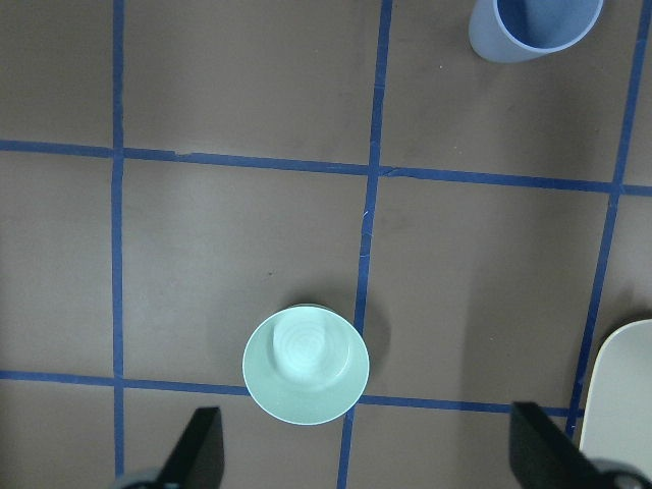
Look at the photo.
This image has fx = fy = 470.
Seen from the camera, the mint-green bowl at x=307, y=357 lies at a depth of 19 in.
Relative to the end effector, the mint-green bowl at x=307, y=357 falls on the left.
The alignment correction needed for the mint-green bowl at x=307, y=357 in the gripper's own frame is 1 in to the left and 4 in down.
